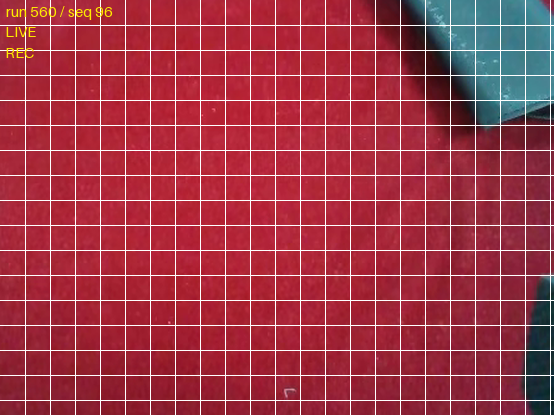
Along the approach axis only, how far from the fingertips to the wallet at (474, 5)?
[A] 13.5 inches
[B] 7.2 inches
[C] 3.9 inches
[A]

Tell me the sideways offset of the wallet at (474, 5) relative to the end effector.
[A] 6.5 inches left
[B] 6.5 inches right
[B]

